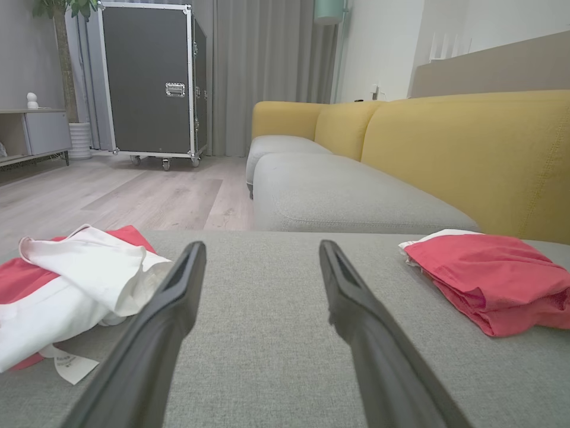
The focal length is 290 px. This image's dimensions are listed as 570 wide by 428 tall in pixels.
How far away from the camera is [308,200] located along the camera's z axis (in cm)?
78.0

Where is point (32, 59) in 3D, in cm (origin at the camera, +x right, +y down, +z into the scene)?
(-229.2, -142.2, 243.4)

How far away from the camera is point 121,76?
230.5cm

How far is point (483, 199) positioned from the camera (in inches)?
33.24

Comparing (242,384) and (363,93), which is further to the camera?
(363,93)

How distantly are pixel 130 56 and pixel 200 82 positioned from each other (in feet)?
2.328

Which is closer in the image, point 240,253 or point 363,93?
point 240,253

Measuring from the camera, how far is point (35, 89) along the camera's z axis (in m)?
2.491

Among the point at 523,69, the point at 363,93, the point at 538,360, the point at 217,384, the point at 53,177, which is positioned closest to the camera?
the point at 217,384

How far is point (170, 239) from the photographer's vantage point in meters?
0.441

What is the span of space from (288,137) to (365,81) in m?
0.811

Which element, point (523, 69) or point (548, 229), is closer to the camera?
point (548, 229)

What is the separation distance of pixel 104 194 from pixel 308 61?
9.249 feet

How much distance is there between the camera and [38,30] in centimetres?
248.9

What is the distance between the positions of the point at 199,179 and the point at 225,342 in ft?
7.518

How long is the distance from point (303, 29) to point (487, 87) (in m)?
2.766

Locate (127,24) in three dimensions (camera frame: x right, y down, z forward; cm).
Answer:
(-123.2, -149.2, 219.5)

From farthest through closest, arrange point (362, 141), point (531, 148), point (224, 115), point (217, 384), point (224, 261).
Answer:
point (224, 115)
point (362, 141)
point (531, 148)
point (224, 261)
point (217, 384)

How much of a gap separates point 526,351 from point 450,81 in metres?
1.594

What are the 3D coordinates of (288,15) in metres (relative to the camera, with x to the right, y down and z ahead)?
(0.033, -2.258, 3.374)

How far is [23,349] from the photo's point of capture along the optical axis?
6.60 inches

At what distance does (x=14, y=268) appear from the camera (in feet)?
0.807

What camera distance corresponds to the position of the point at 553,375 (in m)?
0.245
